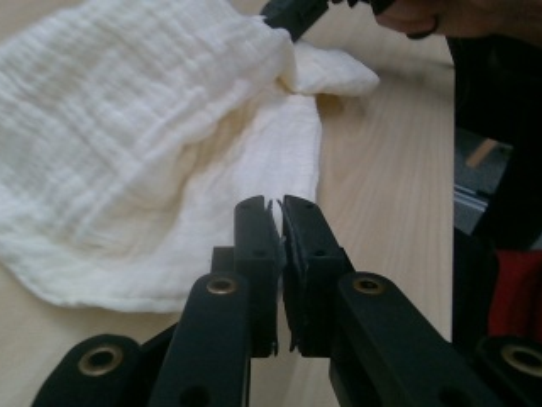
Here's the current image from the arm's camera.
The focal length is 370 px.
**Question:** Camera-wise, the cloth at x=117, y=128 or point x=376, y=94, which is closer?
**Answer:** cloth at x=117, y=128

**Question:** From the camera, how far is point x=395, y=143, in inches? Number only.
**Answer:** 11

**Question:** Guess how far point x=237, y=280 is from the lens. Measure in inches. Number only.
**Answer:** 3

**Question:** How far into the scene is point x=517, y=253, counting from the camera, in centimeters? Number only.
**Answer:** 31

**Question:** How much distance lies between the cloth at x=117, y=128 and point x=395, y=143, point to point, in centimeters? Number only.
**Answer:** 19

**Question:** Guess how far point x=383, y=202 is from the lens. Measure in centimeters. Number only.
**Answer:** 22

